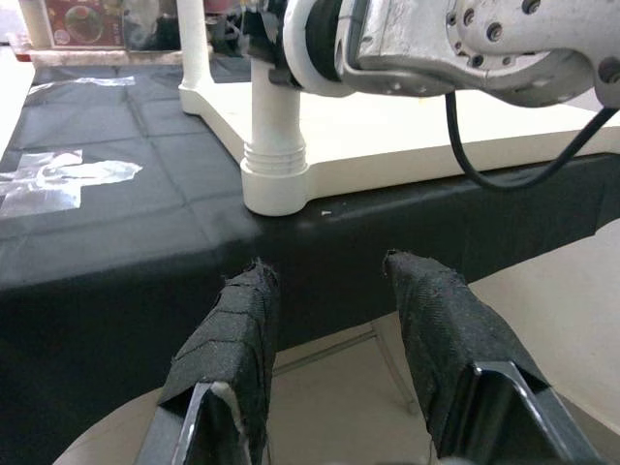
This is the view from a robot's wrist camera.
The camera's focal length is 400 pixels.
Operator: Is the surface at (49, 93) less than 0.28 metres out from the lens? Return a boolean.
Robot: False
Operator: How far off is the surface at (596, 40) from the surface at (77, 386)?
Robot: 0.312 metres
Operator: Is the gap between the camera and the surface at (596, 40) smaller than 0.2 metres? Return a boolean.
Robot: True
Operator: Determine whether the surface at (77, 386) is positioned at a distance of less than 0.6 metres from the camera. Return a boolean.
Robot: True
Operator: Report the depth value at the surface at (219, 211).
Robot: 0.330 metres
